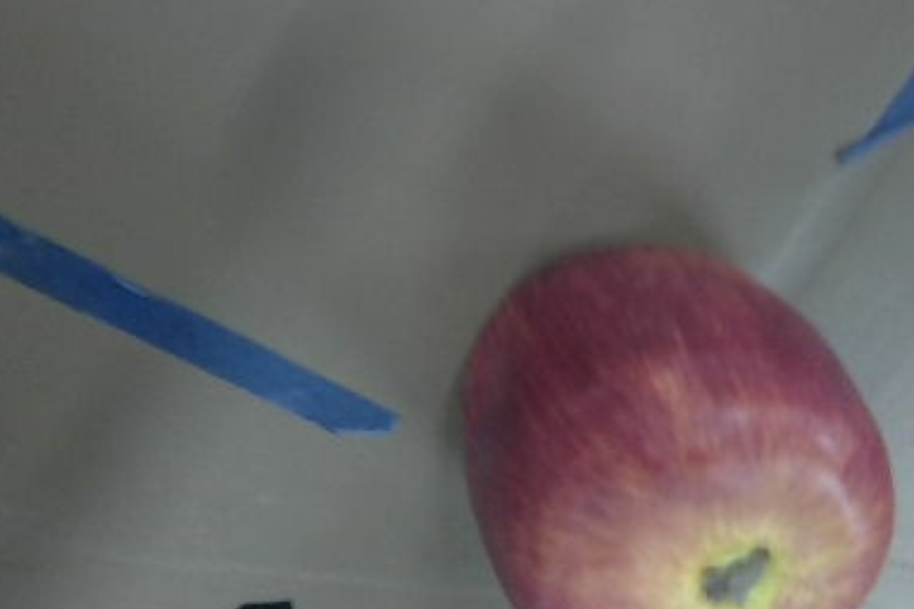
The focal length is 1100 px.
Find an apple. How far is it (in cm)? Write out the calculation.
Pixel: (681, 484)
Endpoints: (492, 562), (844, 373)
Size in the image = sqrt((844 - 492)^2 + (562 - 373)^2) = 400 px
Real size ≈ 7.4 cm
Distance from the camera = focal length * real size / size in the image = 1100 * 7.4 / 400 = 20.4 cm
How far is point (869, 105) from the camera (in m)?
0.23
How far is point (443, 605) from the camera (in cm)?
24.7
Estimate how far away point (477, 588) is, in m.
0.25
